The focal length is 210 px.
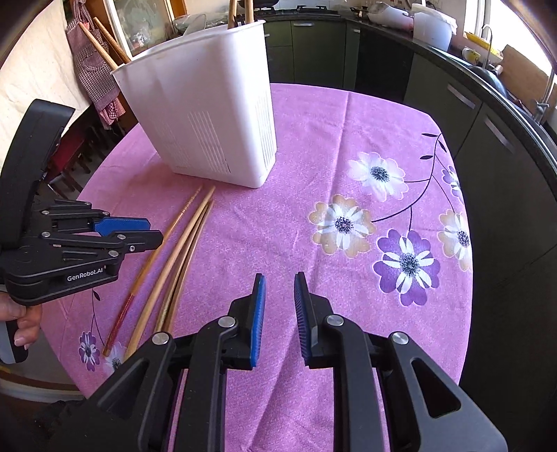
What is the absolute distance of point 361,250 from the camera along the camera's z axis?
0.177 meters

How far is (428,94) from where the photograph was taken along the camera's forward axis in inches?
20.27

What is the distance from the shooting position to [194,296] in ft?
0.560

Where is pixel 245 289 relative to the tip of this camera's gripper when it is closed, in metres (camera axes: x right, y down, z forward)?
(-0.027, 0.013, 0.042)

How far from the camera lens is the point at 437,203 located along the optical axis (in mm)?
192

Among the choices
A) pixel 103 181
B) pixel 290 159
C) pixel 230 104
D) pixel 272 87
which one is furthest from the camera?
pixel 272 87

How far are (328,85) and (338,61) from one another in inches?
9.86

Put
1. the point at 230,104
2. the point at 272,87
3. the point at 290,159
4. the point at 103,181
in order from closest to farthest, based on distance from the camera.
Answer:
the point at 230,104, the point at 290,159, the point at 103,181, the point at 272,87

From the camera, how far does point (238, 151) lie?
0.173 meters

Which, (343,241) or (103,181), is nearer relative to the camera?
(343,241)

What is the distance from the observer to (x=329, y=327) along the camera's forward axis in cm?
7.4

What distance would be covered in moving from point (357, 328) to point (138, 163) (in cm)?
35.1

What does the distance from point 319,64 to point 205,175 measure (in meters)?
1.645

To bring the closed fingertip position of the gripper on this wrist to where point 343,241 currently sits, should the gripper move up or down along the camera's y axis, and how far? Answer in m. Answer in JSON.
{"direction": "up", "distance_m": 0.026}

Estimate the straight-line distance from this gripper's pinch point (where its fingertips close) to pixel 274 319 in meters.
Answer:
0.043

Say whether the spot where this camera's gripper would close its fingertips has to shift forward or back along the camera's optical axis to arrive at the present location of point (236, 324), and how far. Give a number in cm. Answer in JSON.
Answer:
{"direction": "back", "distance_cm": 5.2}

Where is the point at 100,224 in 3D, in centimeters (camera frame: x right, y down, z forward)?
(-15.4, -0.4, 14.1)

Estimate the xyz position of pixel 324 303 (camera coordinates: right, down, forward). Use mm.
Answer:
(22, 34, 93)

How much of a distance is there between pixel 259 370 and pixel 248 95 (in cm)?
20.1

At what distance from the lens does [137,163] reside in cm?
27.6

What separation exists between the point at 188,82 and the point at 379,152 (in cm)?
22.4

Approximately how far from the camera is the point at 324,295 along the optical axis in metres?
0.161

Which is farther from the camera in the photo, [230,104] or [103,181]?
[103,181]

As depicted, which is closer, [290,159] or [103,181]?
[290,159]

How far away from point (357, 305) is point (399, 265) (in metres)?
0.054

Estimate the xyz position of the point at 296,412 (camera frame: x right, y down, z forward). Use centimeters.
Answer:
(1.5, 13.8, 11.7)

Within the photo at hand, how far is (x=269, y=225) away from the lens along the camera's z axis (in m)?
0.198
